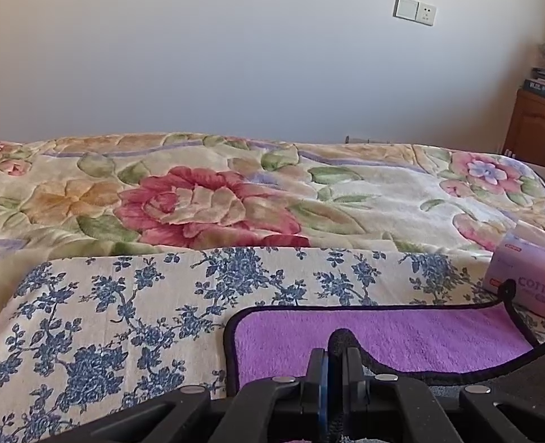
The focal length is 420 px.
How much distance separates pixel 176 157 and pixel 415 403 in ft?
2.311

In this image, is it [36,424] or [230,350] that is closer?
[36,424]

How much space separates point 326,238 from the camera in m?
0.559

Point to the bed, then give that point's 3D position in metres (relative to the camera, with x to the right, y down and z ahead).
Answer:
(166,187), at (-0.168, -0.054, 0.645)

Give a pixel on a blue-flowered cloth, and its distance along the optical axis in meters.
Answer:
(109, 322), 0.330 meters

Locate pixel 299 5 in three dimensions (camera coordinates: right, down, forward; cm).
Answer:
(7.2, -80.0, 140.1)

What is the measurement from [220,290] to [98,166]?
1.409 ft

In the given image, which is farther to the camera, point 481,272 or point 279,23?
point 279,23

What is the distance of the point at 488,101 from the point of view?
5.329 feet

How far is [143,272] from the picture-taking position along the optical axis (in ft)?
1.331

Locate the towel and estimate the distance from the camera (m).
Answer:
(391, 334), 0.341 m

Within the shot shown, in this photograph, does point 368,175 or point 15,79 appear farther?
point 15,79

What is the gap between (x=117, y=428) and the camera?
0.243 feet

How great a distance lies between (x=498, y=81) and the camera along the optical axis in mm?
1584

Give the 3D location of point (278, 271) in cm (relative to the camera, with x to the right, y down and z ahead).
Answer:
(0.6, 5.1, 42.8)

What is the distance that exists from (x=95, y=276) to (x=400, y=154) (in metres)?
0.686

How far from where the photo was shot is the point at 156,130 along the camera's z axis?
60.84 inches

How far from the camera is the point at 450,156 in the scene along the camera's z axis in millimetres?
900

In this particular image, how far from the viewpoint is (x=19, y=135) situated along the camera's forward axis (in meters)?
1.462

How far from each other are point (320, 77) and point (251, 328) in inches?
53.88
